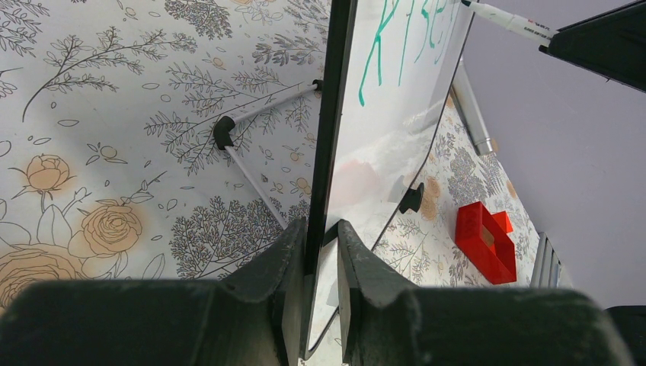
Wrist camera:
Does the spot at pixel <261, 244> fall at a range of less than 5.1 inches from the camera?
Nope.
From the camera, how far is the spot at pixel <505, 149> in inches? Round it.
The depth of the spot at pixel <505, 149> is 27 inches.
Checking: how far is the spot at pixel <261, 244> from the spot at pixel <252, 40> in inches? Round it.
The straight-line distance between the spot at pixel <261, 244> and the spot at pixel <252, 40> is 7 inches.
